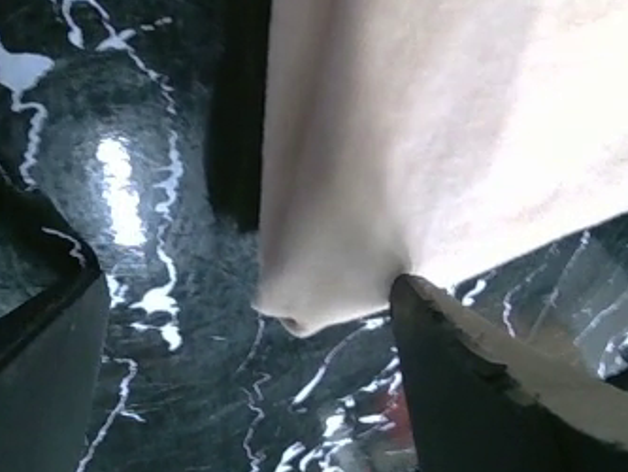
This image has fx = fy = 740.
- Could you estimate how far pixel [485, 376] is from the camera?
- 9.5 centimeters from the camera.
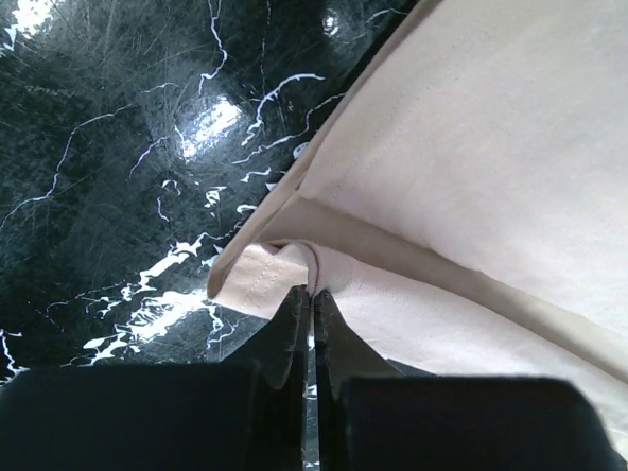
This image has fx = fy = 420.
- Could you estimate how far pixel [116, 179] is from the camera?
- 16.9 centimeters from the camera.
